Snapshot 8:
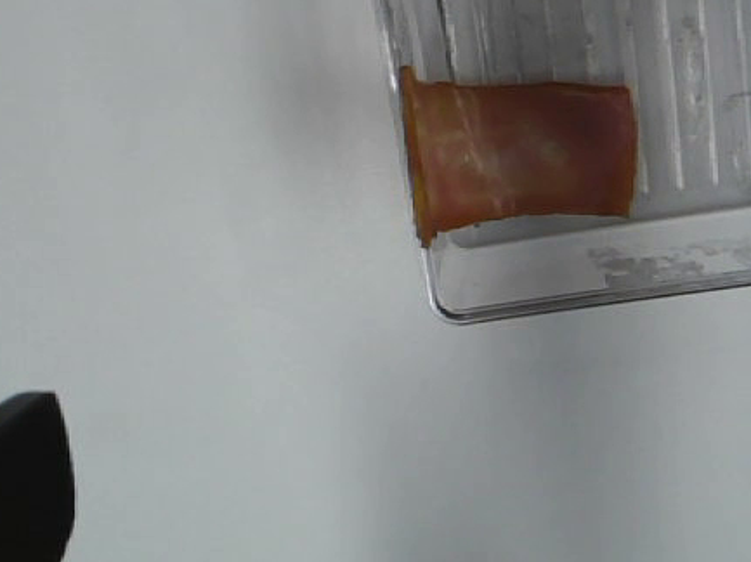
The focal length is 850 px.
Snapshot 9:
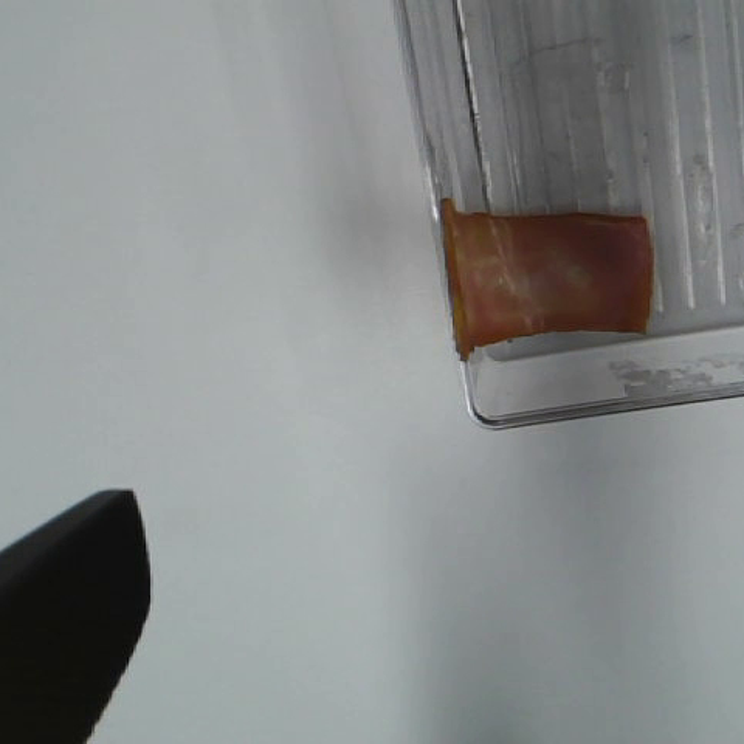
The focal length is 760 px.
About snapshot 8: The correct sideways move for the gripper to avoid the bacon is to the left.
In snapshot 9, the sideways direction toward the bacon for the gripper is right.
